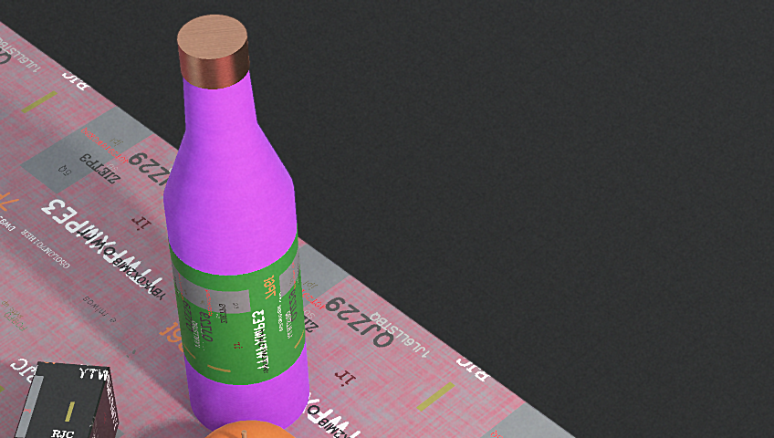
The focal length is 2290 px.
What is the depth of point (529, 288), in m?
2.29
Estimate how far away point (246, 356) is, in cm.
108.1
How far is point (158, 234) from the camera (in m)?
1.23
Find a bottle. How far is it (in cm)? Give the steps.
Pixel: (234, 242)
Edges: (167, 228), (295, 217)
Span in pixels = √((295 − 167)² + (228 − 217)²) = 128 px
Actual span ≈ 5.9 cm
Depth = focal length × actual span ÷ span in pixels = 2290 × 5.9 ÷ 128 = 105.6 cm
